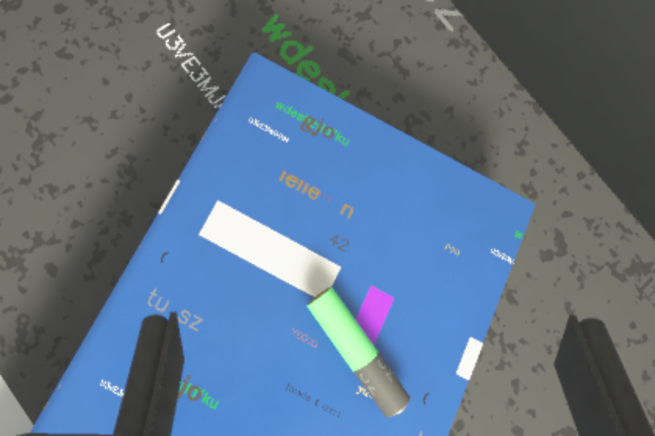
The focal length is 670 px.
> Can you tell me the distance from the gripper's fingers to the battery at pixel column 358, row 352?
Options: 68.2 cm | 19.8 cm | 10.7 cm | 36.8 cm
10.7 cm
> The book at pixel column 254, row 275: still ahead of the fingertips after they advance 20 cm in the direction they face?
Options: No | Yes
No
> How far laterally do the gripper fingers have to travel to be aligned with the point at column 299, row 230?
1.3 cm left
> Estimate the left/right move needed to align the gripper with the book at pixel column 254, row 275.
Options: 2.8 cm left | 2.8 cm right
2.8 cm left
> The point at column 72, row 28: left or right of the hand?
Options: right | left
left
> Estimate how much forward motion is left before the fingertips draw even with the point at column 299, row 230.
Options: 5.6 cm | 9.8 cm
9.8 cm
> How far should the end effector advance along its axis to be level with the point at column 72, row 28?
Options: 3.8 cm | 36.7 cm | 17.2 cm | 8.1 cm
17.2 cm
